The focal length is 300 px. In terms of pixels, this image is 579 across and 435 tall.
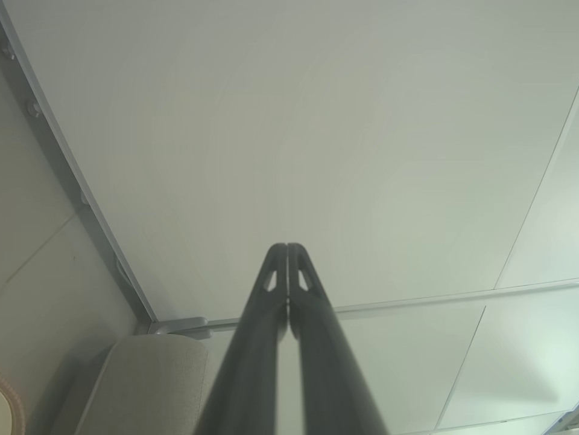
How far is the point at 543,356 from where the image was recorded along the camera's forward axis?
1087 millimetres

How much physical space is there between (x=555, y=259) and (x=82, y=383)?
4.056ft

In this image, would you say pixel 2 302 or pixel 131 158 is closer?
pixel 2 302

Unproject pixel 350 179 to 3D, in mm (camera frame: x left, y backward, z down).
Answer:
(-141, -694, -88)

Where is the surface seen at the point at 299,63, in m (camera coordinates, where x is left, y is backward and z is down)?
(-0.018, -0.548, -0.290)

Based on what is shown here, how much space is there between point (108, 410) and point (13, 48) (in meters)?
0.695

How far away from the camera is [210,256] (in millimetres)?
838

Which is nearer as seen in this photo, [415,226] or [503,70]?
[503,70]

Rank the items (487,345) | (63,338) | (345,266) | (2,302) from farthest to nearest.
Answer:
(487,345)
(345,266)
(63,338)
(2,302)

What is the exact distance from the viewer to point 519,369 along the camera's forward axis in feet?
3.732

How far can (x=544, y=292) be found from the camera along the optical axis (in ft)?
2.913

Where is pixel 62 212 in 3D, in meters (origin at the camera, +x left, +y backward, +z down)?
(0.528, -0.677, -0.010)

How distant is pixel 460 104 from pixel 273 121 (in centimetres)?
38.1

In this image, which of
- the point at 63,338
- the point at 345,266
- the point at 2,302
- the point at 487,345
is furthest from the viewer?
the point at 487,345

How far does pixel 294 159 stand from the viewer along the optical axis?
0.664 meters

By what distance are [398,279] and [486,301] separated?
299 mm

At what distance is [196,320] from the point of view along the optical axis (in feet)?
3.269

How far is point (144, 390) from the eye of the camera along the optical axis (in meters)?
0.563

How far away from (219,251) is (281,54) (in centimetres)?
52.0

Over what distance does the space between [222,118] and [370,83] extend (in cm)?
30.3

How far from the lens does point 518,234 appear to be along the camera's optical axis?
78.7 cm

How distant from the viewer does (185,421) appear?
0.529m
